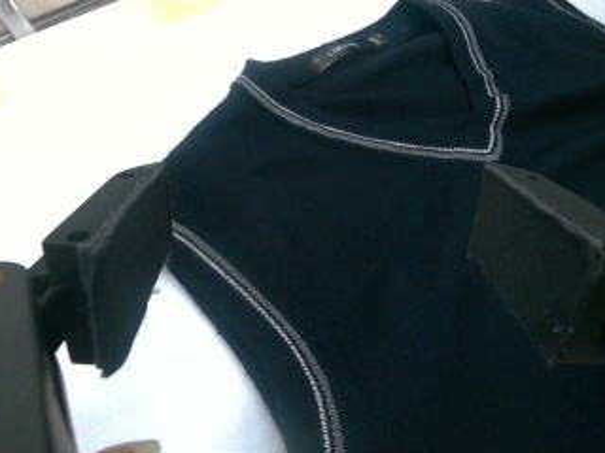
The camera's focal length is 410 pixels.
> The surface at (67,93): how much farther than the surface at (112,427)? A rough figure will do. Reply in plain English.
Approximately 4 in.
> How far is the surface at (224,259) from me, looking through this camera? A rough figure will do. Reply in plain English.
9 in from the camera.
> What is the depth value of the surface at (411,40)? A rough figure will do. Reply in plain English.
The depth is 12 in.
